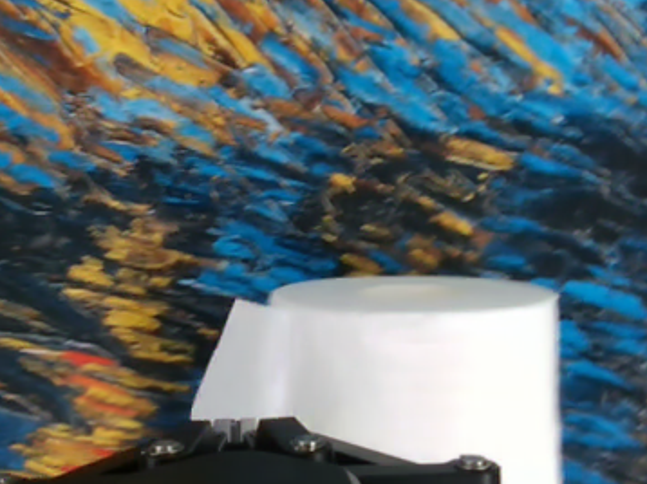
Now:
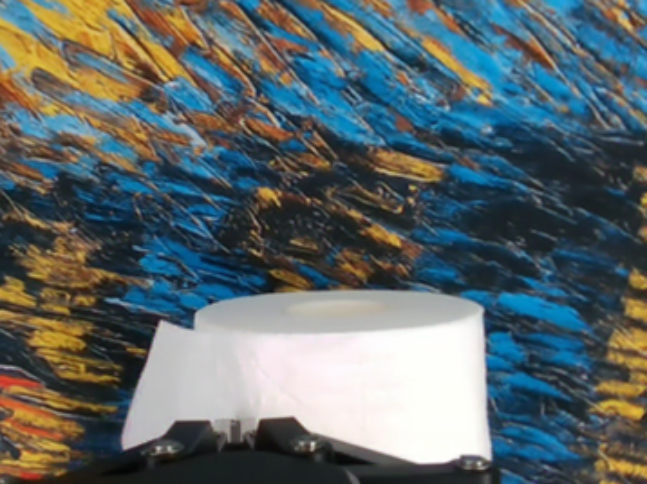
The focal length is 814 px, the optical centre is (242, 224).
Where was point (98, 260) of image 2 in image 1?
[174, 242]
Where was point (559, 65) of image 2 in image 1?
[628, 57]
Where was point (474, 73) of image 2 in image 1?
[546, 63]
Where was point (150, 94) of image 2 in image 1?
[229, 80]
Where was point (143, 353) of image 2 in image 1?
[215, 334]
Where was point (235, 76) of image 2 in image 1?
[313, 63]
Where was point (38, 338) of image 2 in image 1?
[114, 317]
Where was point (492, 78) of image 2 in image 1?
[563, 68]
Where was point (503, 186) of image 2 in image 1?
[572, 176]
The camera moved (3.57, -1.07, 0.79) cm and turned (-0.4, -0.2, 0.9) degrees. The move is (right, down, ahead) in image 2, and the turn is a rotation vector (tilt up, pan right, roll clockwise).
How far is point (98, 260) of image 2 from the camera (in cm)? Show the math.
In image 1: (174, 242)
Lens distortion: small
With the camera's turn undone = (174, 242) rotated by (0.4, 0.2, -0.9) degrees = (177, 237)
Parallax in x = 177 − 98 = 79 px
Pixels from centre = 177 − 242 = -65 px
Depth = (focal length × move right − pixels from centre × move ahead) ÷ parallax = (814 × 3.57 − (-65) × 0.79) ÷ 79 = (2905.98 − (-51.35)) ÷ 79 = 2957.33 ÷ 79 = 37.4 cm
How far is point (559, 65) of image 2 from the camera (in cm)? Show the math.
In image 1: (628, 57)
Lens distortion: small
With the camera's turn undone = (628, 57) rotated by (0.4, 0.2, -0.9) degrees = (629, 45)
Parallax in x = 629 − 559 = 70 px
Pixels from centre = 629 − 242 = 387 px
Depth = (focal length × move right − pixels from centre × move ahead) ÷ parallax = (814 × 3.57 − 387 × 0.79) ÷ 70 = (2905.98 − 305.73) ÷ 70 = 2600.25 ÷ 70 = 37.1 cm
